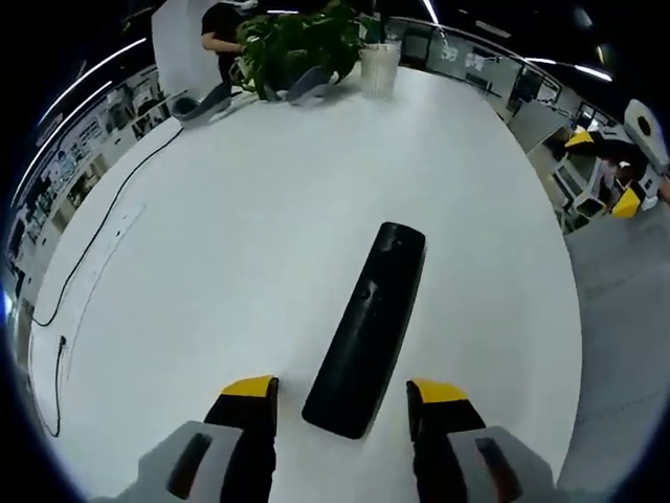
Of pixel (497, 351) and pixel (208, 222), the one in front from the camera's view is pixel (497, 351).
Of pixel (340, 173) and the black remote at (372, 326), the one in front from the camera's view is the black remote at (372, 326).
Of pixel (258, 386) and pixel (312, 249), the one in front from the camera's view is pixel (258, 386).
